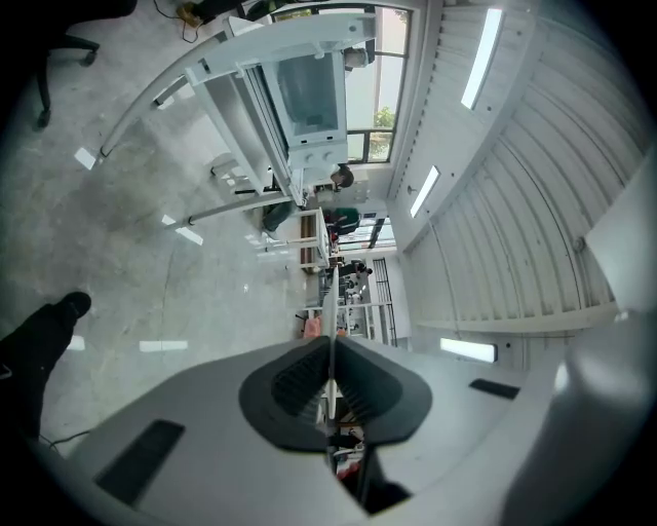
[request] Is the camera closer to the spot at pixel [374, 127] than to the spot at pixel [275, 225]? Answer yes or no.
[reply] No.
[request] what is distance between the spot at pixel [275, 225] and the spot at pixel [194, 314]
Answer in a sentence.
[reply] It's about 112.9 cm.
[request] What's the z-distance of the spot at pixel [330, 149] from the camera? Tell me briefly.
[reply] Roughly 47.3 cm.
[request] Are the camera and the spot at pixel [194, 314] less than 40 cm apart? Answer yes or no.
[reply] No.
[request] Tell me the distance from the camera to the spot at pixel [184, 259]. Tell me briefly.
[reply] Somewhere near 67.3 cm.
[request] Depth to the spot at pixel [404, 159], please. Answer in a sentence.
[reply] I'd estimate 272.2 cm.
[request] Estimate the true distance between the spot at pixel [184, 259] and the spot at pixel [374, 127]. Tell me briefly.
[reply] 350.9 cm or so.
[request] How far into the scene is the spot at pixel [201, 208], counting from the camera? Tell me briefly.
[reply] Around 80.6 cm.
